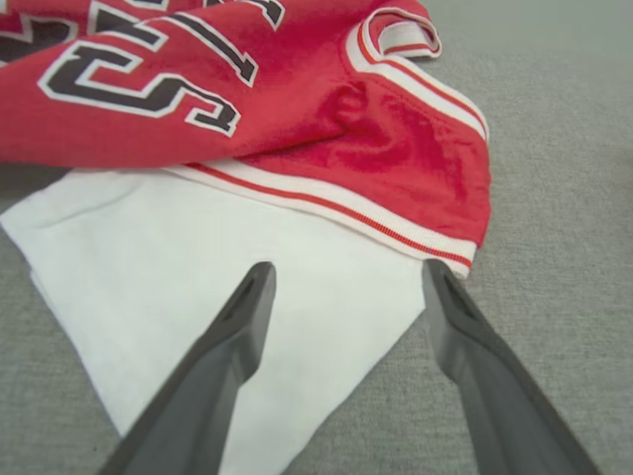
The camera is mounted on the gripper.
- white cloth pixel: <194, 258>
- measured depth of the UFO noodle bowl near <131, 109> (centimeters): Can't see any UFO noodle bowl
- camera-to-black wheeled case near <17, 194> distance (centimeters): Not found
